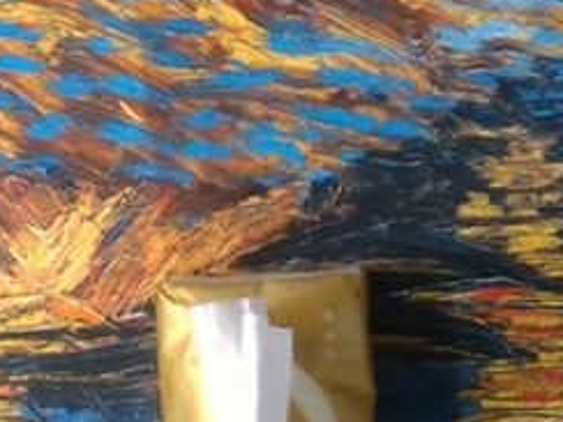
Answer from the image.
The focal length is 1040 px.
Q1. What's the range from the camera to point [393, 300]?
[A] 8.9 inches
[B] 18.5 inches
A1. [B] 18.5 inches

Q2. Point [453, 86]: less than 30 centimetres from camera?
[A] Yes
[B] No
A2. [B] No

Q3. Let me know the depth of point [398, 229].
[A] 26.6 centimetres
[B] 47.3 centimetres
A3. [B] 47.3 centimetres

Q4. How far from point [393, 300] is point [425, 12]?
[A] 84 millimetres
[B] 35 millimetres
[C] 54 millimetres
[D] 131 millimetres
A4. [D] 131 millimetres

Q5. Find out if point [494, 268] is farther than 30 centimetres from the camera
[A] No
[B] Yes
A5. [B] Yes

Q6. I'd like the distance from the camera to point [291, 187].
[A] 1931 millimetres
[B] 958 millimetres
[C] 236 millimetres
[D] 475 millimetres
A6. [D] 475 millimetres

